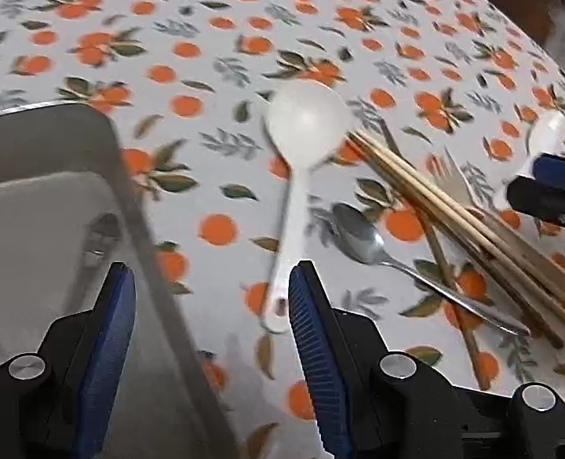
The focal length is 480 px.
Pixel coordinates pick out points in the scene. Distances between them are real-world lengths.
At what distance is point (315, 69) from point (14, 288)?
27.9 cm

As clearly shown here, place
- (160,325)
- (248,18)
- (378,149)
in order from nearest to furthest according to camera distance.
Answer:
1. (160,325)
2. (378,149)
3. (248,18)

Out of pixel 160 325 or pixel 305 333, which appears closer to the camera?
pixel 305 333

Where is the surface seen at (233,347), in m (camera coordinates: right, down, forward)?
(-0.023, 0.059, 0.234)

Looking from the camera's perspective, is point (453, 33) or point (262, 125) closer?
point (262, 125)

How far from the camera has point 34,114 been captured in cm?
22.4

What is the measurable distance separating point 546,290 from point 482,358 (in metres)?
0.083

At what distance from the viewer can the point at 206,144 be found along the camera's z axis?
0.305 meters

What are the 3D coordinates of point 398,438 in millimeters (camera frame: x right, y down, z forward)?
(20, 34, 72)

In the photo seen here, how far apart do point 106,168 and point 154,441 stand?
0.493ft

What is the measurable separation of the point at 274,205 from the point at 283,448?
5.58 inches

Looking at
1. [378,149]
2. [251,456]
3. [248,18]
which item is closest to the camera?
[251,456]

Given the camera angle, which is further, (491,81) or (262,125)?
(491,81)

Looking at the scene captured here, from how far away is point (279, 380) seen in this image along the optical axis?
0.230 metres

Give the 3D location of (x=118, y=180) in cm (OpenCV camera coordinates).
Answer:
(-8.6, -2.5, 24.4)

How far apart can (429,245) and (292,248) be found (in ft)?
0.302

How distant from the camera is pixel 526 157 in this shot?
375 millimetres

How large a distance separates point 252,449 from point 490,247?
0.192m

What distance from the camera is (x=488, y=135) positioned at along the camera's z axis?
1.242 ft

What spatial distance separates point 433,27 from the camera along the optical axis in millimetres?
471

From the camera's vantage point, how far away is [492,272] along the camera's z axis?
11.49 inches

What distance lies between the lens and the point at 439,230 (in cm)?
30.6

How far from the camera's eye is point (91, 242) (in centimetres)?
24.5
